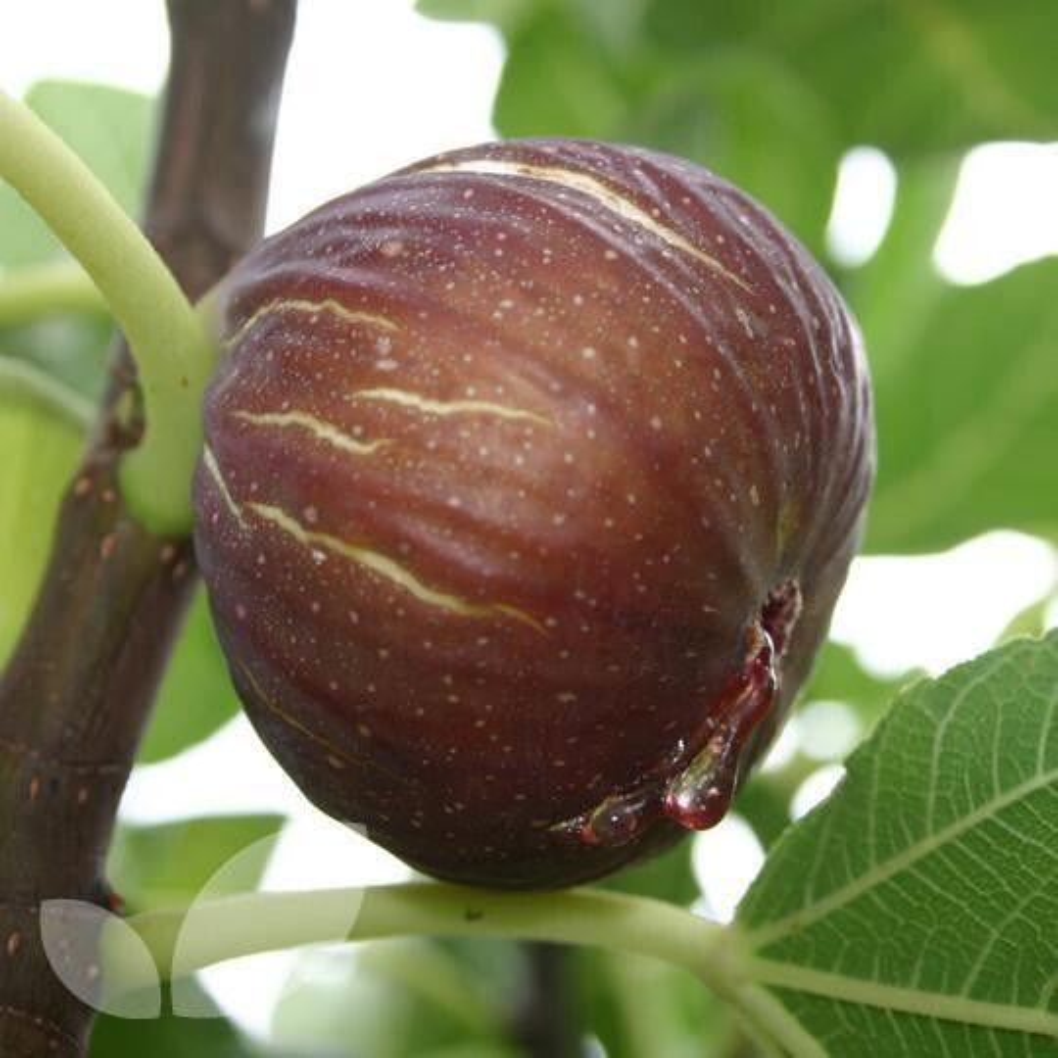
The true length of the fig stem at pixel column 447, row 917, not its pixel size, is 4.8cm.
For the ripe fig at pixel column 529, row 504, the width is 5.1cm.
